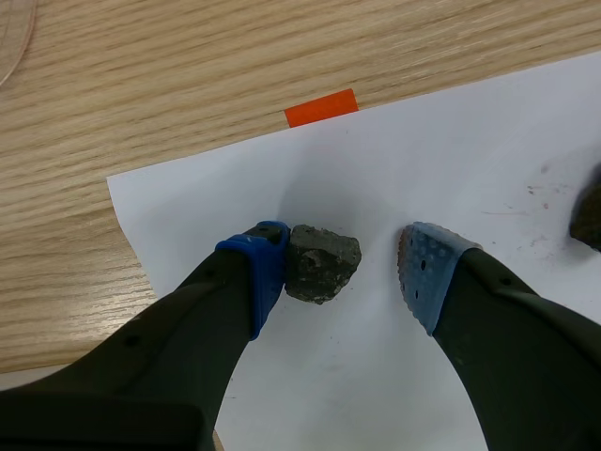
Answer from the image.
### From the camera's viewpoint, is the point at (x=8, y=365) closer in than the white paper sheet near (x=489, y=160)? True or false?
false

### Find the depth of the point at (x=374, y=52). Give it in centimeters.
It's 9.7 cm away.

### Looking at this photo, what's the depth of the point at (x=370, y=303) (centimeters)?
Around 12.4 cm.

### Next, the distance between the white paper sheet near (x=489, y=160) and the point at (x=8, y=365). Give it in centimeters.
~19.1 cm

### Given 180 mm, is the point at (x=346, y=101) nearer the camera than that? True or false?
true

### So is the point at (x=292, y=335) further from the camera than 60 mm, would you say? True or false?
true

